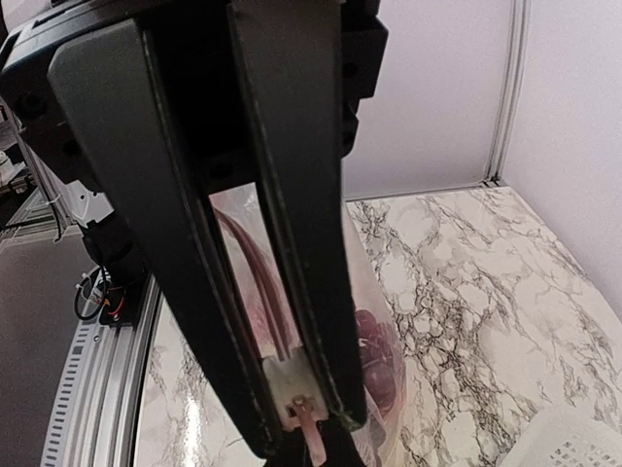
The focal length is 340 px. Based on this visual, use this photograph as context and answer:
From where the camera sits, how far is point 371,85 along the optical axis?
9.6cm

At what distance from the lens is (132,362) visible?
391mm

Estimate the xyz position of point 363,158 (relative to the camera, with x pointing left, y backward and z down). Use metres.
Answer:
(-0.124, -0.665, -0.149)

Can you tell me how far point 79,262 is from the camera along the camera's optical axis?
0.557 metres

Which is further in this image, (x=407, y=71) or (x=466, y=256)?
(x=407, y=71)

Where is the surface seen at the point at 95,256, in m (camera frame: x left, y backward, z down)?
(0.303, -0.426, 0.037)

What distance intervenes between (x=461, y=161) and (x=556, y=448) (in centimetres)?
61.1

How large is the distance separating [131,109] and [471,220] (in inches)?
24.53

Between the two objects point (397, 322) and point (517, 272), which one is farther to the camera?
point (517, 272)

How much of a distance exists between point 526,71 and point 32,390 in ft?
3.406

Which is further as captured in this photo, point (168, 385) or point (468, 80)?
point (468, 80)

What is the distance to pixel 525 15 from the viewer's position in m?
0.463

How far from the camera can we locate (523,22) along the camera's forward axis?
475mm

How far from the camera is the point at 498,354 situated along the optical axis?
0.358 metres

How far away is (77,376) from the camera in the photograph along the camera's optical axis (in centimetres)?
36.8

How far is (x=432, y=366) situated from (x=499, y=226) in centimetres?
32.4

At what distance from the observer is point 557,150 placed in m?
0.493

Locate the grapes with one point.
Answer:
(378,355)
